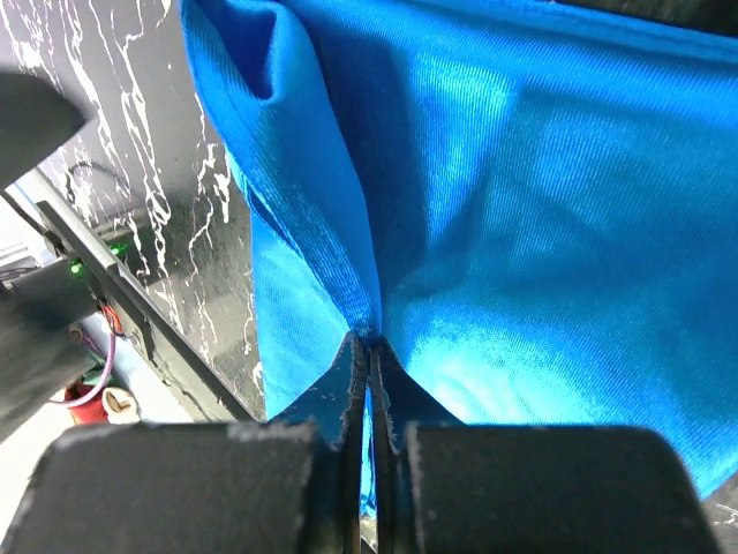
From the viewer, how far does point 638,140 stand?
0.08 metres

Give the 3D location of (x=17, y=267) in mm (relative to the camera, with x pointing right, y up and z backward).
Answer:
(-571, 24, -716)

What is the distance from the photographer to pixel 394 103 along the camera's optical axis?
0.12 metres

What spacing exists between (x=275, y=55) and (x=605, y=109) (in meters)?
0.08

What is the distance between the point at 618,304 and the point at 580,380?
2.7 cm

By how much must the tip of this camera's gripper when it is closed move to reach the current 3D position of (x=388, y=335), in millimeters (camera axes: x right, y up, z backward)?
(7, 1, -9)

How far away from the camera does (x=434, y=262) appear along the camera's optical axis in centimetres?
13.2

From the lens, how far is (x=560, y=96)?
89 millimetres

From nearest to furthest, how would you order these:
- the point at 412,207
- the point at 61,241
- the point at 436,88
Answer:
the point at 436,88, the point at 412,207, the point at 61,241

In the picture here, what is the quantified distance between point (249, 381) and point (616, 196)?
10.63 inches

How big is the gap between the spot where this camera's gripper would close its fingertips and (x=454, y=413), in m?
0.04

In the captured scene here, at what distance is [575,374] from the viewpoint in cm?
12.0

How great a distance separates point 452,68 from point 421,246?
49mm

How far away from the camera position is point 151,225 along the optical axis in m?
0.29

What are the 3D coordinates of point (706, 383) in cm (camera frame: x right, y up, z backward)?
(7.3, -2.2, -9.8)

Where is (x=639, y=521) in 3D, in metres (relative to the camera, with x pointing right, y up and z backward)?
(0.017, -0.016, -0.029)

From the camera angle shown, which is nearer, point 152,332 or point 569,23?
point 569,23

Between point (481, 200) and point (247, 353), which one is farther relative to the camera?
point (247, 353)

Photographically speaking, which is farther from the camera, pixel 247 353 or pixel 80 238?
pixel 80 238

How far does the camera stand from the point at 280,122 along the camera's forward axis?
114mm

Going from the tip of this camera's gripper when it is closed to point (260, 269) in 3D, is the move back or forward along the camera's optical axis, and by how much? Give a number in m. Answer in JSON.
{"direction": "forward", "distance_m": 0.035}

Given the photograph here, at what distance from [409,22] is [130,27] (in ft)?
0.49

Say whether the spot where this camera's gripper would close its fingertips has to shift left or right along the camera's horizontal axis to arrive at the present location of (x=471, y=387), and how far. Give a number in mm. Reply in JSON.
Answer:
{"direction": "right", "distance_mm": 34}

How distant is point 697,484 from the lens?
0.11 meters

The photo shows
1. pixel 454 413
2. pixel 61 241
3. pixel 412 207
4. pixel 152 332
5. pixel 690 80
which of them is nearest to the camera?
pixel 690 80

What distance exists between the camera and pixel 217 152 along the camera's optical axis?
19.2 centimetres

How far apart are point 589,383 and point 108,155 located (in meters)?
0.30
